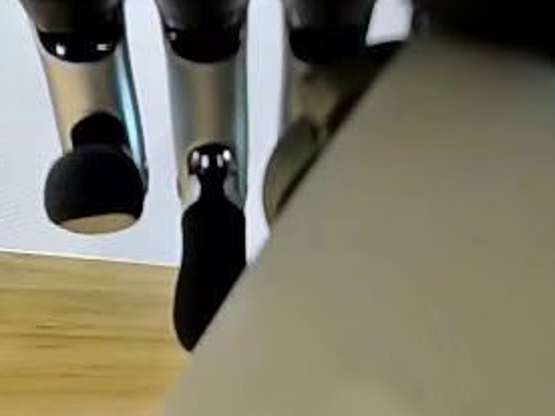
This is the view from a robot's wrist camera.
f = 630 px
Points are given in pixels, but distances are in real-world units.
Can you estimate how far the spot at (489, 55) is from the spot at (117, 101)?
Answer:
3 inches.
Find the distance between the spot at (234, 167) and the camera.
Answer:
6 inches.
Given the spot at (45, 294) and the spot at (117, 101), return the one farther from the camera.
Answer:
The spot at (45, 294).
If I'm looking through this camera, how far away is the spot at (208, 11)?
Answer:
4 inches.
Judging from the image, how far is the spot at (208, 11) from the spot at (381, 121)?
Answer:
2 inches.
